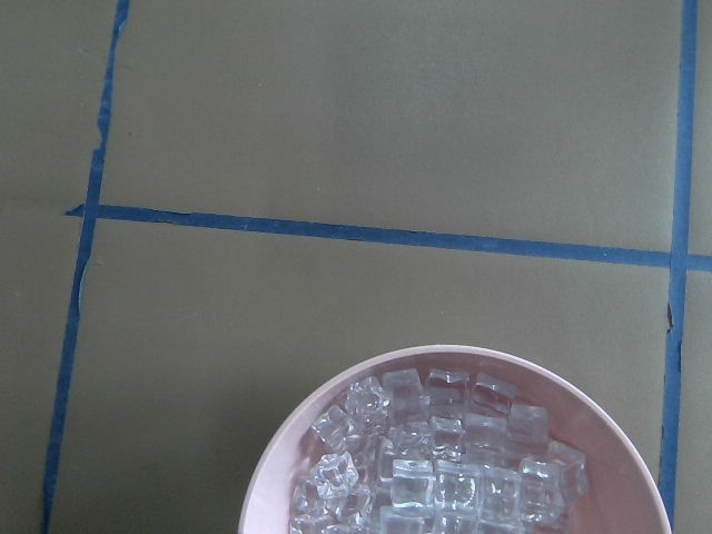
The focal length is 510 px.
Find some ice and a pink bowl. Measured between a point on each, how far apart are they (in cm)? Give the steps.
Ice: pixel (412, 486), depth: about 28.5 cm
Pink bowl: pixel (621, 503), depth: about 26.0 cm
Gap in the image plane: about 10.3 cm
Depth gap = 28.5 - 26.0 = 2.5 cm
Distance = sqrt(gap in the image plane^2 + depth gap^2) = sqrt(10.3^2 + 2.5^2) = 10.6 cm
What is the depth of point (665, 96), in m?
0.344
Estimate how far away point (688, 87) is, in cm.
34.4
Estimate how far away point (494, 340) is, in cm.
34.0
